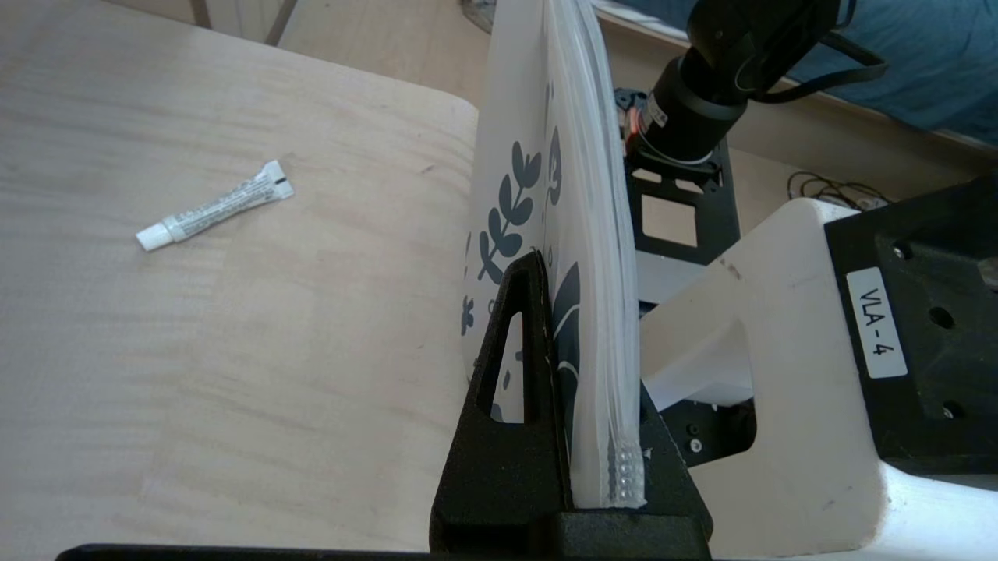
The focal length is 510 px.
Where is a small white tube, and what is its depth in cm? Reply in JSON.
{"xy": [214, 206], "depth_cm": 25.1}
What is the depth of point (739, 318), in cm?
24.0
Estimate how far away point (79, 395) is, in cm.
20.8
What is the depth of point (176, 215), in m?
0.246
